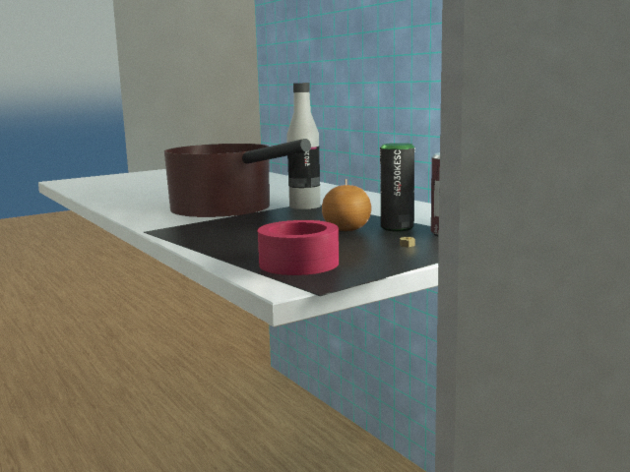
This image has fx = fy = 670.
In the comparison between the pot at (222, 177) and the can at (397, 186), the closer to the camera is the can.
Behind the spot at (264, 220), at a greater camera distance, sits the spot at (113, 423), by 0.74 meters.
Of the spot at (277, 190) and the bottle at (303, 162), the camera is farther from the spot at (277, 190).
The spot at (540, 209) appears at a camera distance of 0.51 meters.
Straight-line distance, the can at (397, 186) to the bottle at (303, 162): 0.26 meters.
Comparing the spot at (560, 263) and the spot at (201, 197), the smaller distance from the camera belongs to the spot at (560, 263).
